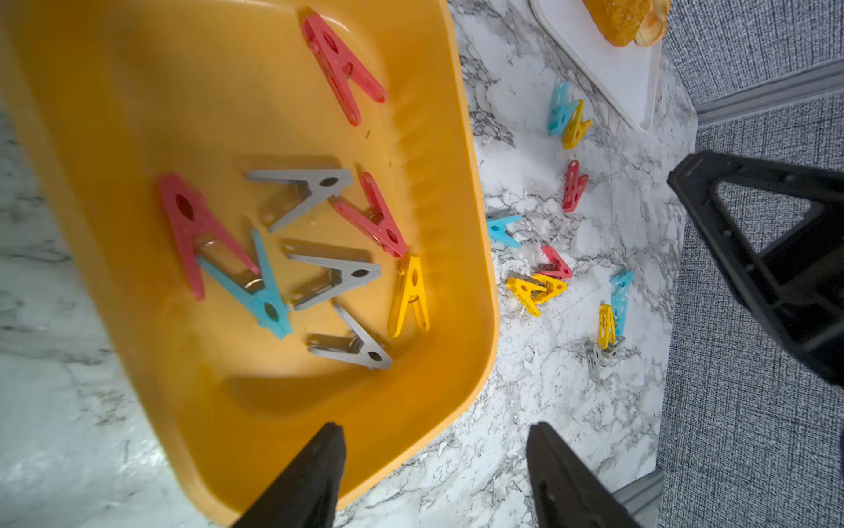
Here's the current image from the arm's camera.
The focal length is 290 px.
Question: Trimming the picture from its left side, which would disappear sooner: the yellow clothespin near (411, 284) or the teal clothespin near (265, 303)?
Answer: the teal clothespin

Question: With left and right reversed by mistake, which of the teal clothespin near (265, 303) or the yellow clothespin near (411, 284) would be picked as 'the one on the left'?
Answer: the yellow clothespin

